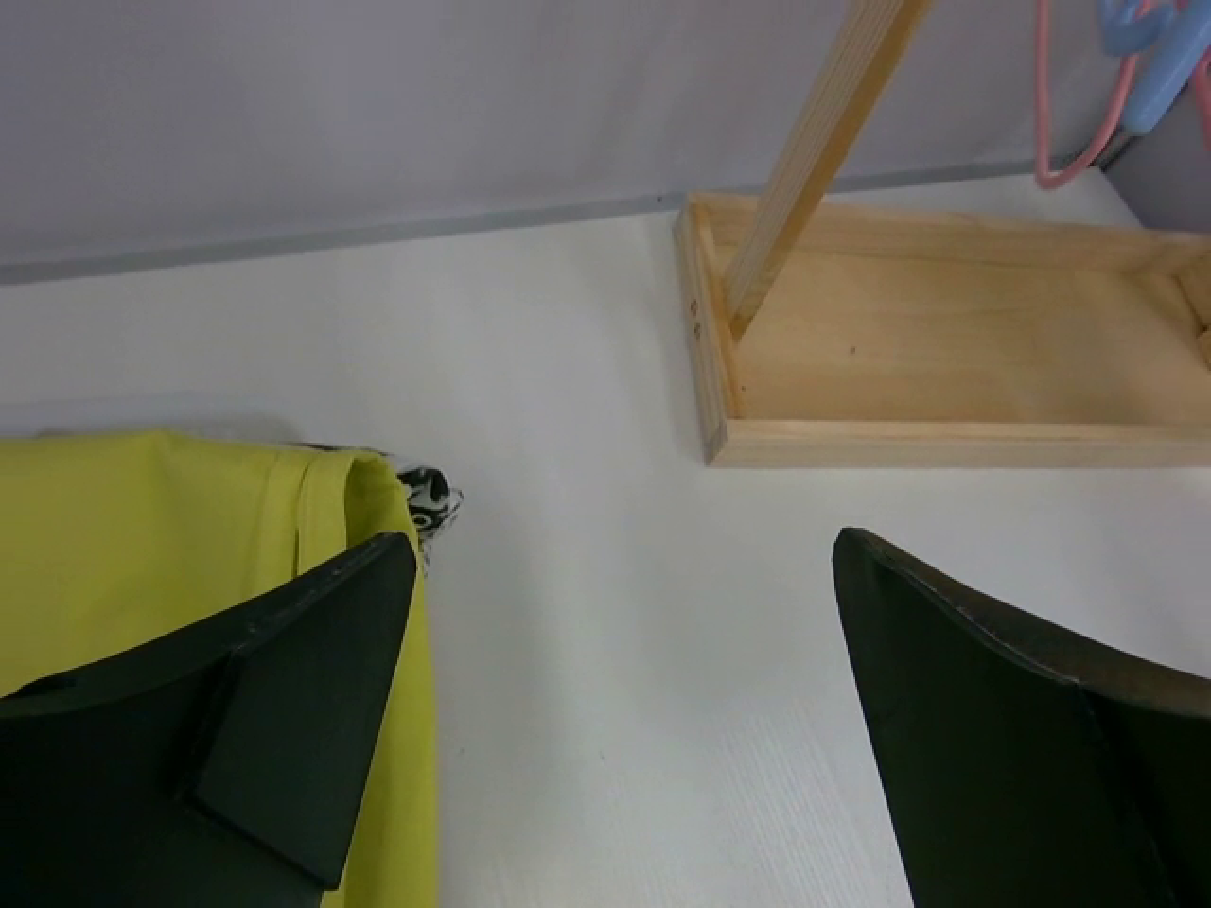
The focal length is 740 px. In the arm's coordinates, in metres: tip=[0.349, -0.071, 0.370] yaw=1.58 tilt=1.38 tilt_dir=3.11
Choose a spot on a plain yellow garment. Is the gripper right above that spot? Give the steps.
Plain yellow garment: at (140, 534)
Going straight down, the gripper lands at: (519, 760)
Offset right in the image ≈ -0.153 m
Offset up in the image ≈ 0.047 m
Image right, in the arm's axes = (cos(yaw), sin(yaw)) = (cos(1.58), sin(1.58)) = (-0.009, 1.000)
Image up, in the arm's axes = (-sin(yaw), cos(yaw)) = (-1.000, -0.009)
Move = offset right · image right + offset up · image up = -0.153 · (-0.009, 1.000) + 0.047 · (-1.000, -0.009) = (-0.046, -0.153) m
Target = tip + move = (0.349, -0.071) + (-0.046, -0.153) = (0.303, -0.224) m
Distance to move = √((-0.046)² + (-0.153)²) = 0.160 m
Lined up (within 0.02 m)? 0.160 ≥ 0.02, so no
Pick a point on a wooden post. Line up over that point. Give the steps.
Wooden post: at (877, 29)
Going straight down, the gripper lands at: (519, 760)
Offset right in the image ≈ 0.140 m
Offset up in the image ≈ 0.310 m
Image right, in the arm's axes = (cos(yaw), sin(yaw)) = (cos(1.58), sin(1.58)) = (-0.009, 1.000)
Image up, in the arm's axes = (-sin(yaw), cos(yaw)) = (-1.000, -0.009)
Move = offset right · image right + offset up · image up = 0.140 · (-0.009, 1.000) + 0.310 · (-1.000, -0.009) = (-0.311, 0.137) m
Target = tip + move = (0.349, -0.071) + (-0.311, 0.137) = (0.038, 0.066) m
Distance to move = √((-0.311)² + 0.137²) = 0.340 m
Lined up before moving (within 0.02 m)? 0.340 ≥ 0.02, so no
